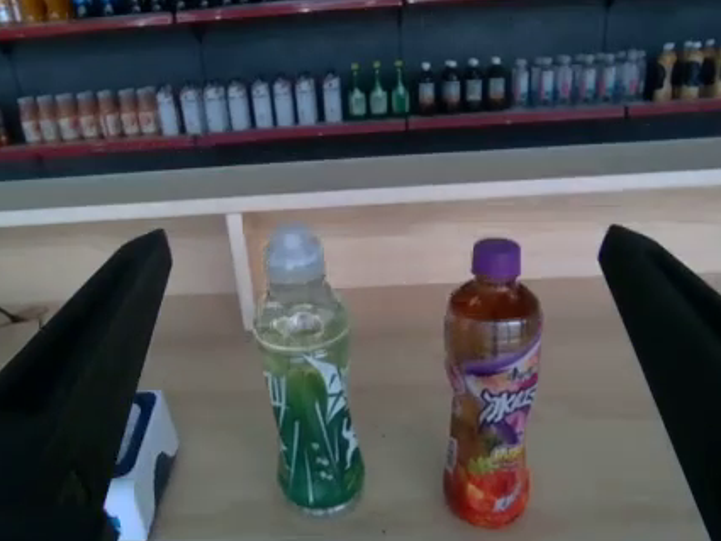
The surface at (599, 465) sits 0.473 metres from the camera.
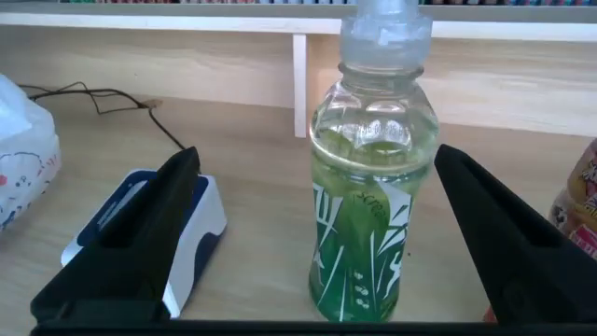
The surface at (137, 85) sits 0.600 metres from the camera.
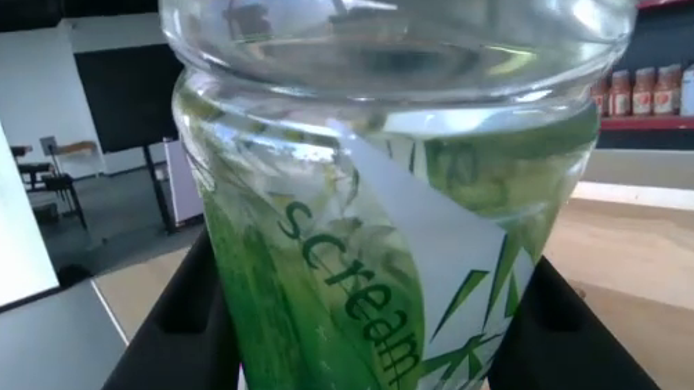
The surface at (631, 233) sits 0.494 metres from the camera.
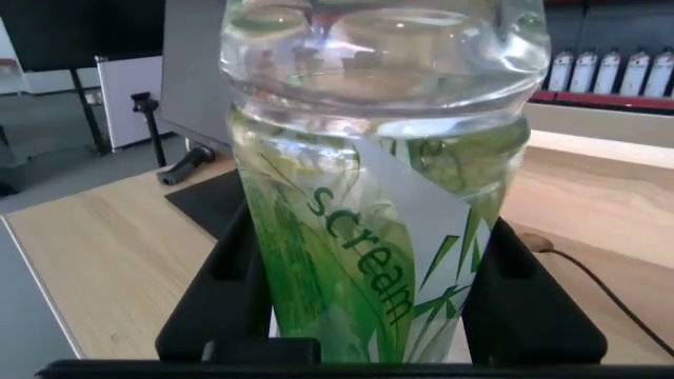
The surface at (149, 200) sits 0.585 metres from the camera.
